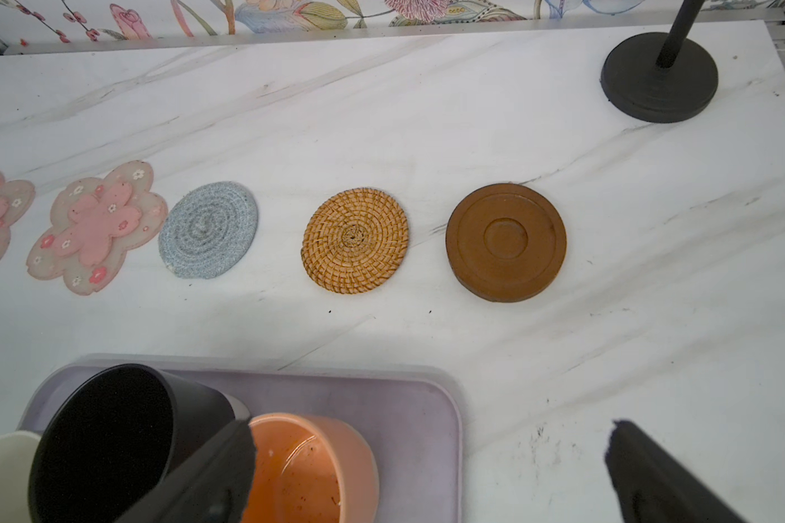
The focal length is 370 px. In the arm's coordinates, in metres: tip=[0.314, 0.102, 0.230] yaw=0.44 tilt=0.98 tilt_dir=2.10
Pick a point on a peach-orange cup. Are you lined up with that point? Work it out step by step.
Peach-orange cup: pixel (314, 494)
Spot straight below the gripper: (466, 456)
Error right in the picture: about -0.112 m
Error up in the picture: about -0.025 m
Picture right, in the arm's axes = (cos(yaw), sin(yaw)) = (cos(0.44), sin(0.44)) = (0.905, 0.426)
Picture up, in the arm's axes = (-sin(yaw), cos(yaw)) = (-0.426, 0.905)
Move = error right * picture right + error up * picture up = -0.112 * (0.905, 0.426) + (-0.025) * (-0.426, 0.905) = (-0.091, -0.070) m
Goal = tip + move = (0.314, 0.102) + (-0.091, -0.070) = (0.223, 0.032) m
Distance to move = sqrt((-0.091)^2 + (-0.070)^2) = 0.115 m
Lined up (within 0.02 m)? 0.115 >= 0.02, so no
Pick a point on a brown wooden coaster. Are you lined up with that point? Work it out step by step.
Brown wooden coaster: pixel (504, 229)
Spot straight below the gripper: (466, 456)
Error right in the picture: about 0.041 m
Error up in the picture: about 0.174 m
Picture right, in the arm's axes = (cos(yaw), sin(yaw)) = (cos(0.44), sin(0.44)) = (0.905, 0.426)
Picture up, in the arm's axes = (-sin(yaw), cos(yaw)) = (-0.426, 0.905)
Move = error right * picture right + error up * picture up = 0.041 * (0.905, 0.426) + 0.174 * (-0.426, 0.905) = (-0.037, 0.175) m
Goal = tip + move = (0.314, 0.102) + (-0.037, 0.175) = (0.277, 0.277) m
Distance to move = sqrt((-0.037)^2 + 0.175^2) = 0.179 m
Lined up (within 0.02 m)? 0.179 >= 0.02, so no
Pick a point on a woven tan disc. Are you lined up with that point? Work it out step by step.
Woven tan disc: pixel (355, 243)
Spot straight below the gripper: (466, 456)
Error right in the picture: about -0.103 m
Error up in the picture: about 0.169 m
Picture right, in the arm's axes = (cos(yaw), sin(yaw)) = (cos(0.44), sin(0.44)) = (0.905, 0.426)
Picture up, in the arm's axes = (-sin(yaw), cos(yaw)) = (-0.426, 0.905)
Move = error right * picture right + error up * picture up = -0.103 * (0.905, 0.426) + 0.169 * (-0.426, 0.905) = (-0.165, 0.109) m
Goal = tip + move = (0.314, 0.102) + (-0.165, 0.109) = (0.149, 0.211) m
Distance to move = sqrt((-0.165)^2 + 0.109^2) = 0.198 m
Lined up (within 0.02 m)? 0.198 >= 0.02, so no
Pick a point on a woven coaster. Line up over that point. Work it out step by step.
Woven coaster: pixel (210, 227)
Spot straight below the gripper: (466, 456)
Error right in the picture: about -0.262 m
Error up in the picture: about 0.193 m
Picture right, in the arm's axes = (cos(yaw), sin(yaw)) = (cos(0.44), sin(0.44)) = (0.905, 0.426)
Picture up, in the arm's axes = (-sin(yaw), cos(yaw)) = (-0.426, 0.905)
Move = error right * picture right + error up * picture up = -0.262 * (0.905, 0.426) + 0.193 * (-0.426, 0.905) = (-0.319, 0.063) m
Goal = tip + move = (0.314, 0.102) + (-0.319, 0.063) = (-0.005, 0.165) m
Distance to move = sqrt((-0.319)^2 + 0.063^2) = 0.325 m
Already lined up (within 0.02 m)? 0.325 >= 0.02, so no
